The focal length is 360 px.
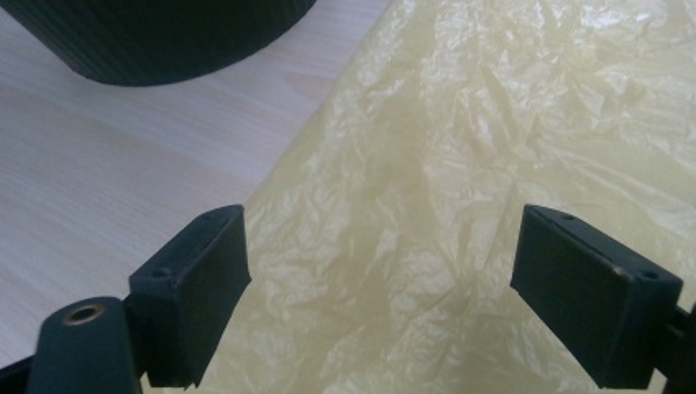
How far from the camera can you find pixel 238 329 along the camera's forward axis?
134 mm

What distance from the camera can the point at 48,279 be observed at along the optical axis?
15.4cm

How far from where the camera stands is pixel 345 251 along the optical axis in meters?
0.143

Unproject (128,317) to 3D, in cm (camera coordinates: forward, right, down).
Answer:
(6.1, -3.8, 2.1)

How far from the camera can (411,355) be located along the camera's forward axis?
12.2cm

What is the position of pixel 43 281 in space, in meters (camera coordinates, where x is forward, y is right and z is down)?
(0.154, -0.132, 0.037)

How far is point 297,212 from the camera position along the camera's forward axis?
154mm

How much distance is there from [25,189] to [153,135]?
0.226 ft

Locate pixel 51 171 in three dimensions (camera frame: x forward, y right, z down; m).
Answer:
(0.184, -0.153, -0.013)

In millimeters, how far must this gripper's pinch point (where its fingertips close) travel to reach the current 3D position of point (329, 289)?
41

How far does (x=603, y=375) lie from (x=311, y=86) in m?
0.167

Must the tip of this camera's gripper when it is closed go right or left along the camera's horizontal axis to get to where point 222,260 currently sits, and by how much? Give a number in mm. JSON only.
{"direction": "left", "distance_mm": 36}

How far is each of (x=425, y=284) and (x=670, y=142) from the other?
0.119 meters

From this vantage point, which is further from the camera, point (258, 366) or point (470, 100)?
point (470, 100)

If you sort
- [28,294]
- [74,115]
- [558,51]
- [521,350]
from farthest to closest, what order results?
1. [74,115]
2. [558,51]
3. [28,294]
4. [521,350]

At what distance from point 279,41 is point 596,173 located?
0.175 meters

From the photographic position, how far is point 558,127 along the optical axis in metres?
0.157

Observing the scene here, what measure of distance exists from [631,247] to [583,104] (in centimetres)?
6.8

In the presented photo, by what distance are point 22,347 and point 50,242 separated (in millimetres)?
46

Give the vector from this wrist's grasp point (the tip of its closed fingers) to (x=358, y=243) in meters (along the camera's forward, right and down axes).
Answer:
(0.031, -0.004, 0.012)

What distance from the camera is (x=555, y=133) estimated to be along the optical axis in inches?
6.13

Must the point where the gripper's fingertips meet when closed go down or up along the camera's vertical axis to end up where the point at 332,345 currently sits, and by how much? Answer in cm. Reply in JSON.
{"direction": "down", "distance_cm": 4.6}

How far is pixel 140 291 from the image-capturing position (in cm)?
6.0

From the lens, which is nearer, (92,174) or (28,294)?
(28,294)

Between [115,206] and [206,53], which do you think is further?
[206,53]

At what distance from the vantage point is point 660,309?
62 mm

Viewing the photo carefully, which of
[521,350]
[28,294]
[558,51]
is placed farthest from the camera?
[558,51]
